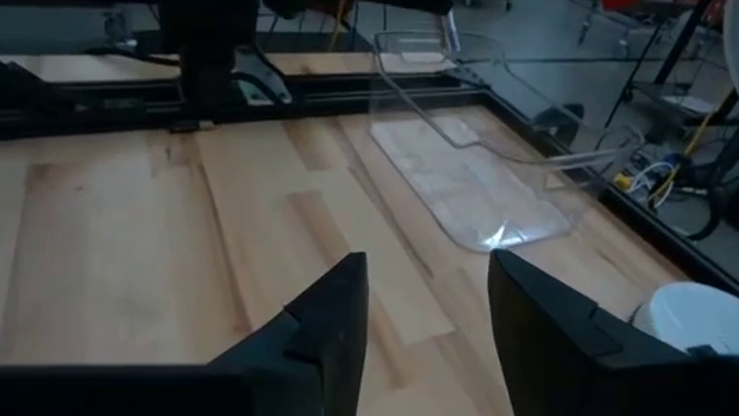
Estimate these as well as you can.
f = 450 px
distance camera to the spot at pixel (494, 28) (cm) ... 360
depth to the spot at pixel (598, 21) (cm) ... 403
the spot at pixel (215, 230) depth (cm) ... 36
z offset the spot at pixel (663, 119) from the spot at pixel (64, 228) (cm) ... 248
